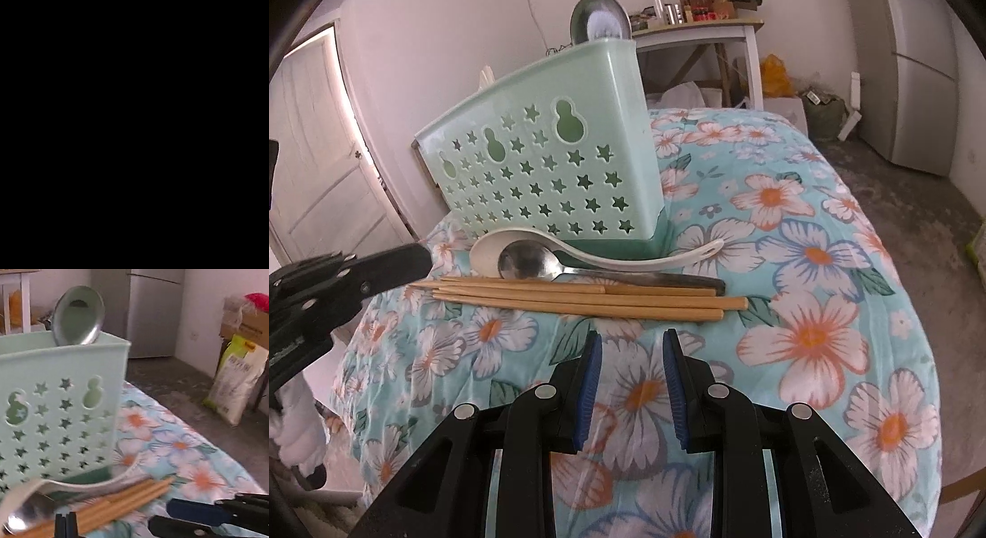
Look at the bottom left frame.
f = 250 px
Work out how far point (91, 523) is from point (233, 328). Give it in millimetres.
Just about 1602 mm.

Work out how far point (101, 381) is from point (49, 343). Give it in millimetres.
Just about 59 mm.

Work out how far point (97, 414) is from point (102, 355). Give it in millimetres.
Just about 49 mm.

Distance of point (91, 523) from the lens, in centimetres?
Around 18.1 cm.

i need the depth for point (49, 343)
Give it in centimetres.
Somewhere near 19.7 cm.

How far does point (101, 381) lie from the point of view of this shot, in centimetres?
Approximately 18.2 cm.

